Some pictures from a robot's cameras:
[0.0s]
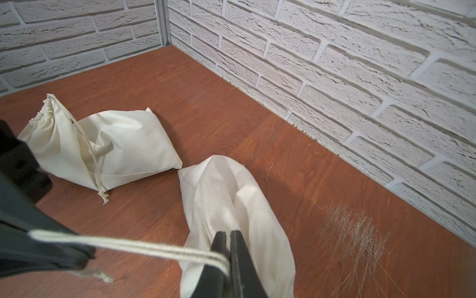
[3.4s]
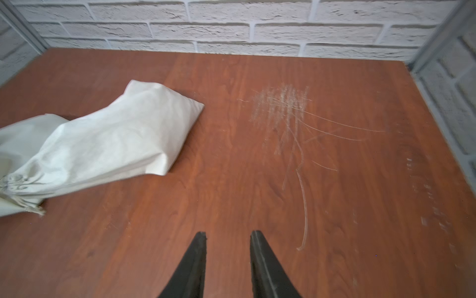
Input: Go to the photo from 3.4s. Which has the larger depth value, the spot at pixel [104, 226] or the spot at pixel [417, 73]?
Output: spot at pixel [417, 73]
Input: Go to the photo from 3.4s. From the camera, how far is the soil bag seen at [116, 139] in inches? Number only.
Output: 11.1
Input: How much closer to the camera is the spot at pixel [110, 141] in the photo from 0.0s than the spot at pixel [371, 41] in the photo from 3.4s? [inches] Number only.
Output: 3.4
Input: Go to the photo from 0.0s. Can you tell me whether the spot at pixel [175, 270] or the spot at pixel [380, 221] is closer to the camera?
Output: spot at pixel [175, 270]
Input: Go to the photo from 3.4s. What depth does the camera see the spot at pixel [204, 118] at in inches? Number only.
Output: 14.8
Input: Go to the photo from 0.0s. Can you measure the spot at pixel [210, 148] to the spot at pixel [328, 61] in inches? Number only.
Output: 13.4
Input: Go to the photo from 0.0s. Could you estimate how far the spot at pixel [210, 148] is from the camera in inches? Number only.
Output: 16.7
